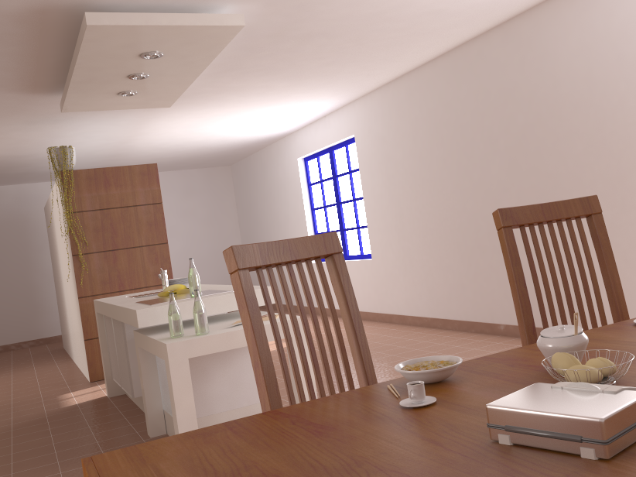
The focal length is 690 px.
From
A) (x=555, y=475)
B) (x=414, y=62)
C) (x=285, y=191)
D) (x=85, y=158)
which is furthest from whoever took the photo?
(x=285, y=191)

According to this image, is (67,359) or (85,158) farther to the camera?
(85,158)

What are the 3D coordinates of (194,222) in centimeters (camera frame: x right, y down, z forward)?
(-210, -27, 1176)

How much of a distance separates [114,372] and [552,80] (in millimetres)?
3968

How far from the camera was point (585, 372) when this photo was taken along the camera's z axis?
3.72 ft

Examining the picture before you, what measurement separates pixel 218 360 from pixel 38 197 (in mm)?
7963

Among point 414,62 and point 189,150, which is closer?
point 414,62

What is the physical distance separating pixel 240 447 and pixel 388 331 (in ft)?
19.6

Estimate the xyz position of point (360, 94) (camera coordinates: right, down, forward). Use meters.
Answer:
(0.45, -1.54, 7.31)

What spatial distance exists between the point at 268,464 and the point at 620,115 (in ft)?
13.6

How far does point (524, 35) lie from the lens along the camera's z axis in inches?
201

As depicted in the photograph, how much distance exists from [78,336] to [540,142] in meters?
4.85

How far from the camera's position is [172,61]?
4.64 meters

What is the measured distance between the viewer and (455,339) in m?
5.95

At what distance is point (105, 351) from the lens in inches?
222

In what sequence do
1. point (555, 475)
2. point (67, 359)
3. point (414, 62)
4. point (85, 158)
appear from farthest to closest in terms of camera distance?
point (85, 158)
point (67, 359)
point (414, 62)
point (555, 475)

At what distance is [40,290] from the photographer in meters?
10.7

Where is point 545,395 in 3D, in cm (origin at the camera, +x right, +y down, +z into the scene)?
(32, 22, 95)

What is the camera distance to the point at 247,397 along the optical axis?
3.97 m

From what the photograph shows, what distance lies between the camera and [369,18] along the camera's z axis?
4.74 m

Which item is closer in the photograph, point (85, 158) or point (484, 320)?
point (484, 320)

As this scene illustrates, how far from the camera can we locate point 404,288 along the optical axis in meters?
7.20

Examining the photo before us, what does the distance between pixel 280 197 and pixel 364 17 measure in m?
5.55
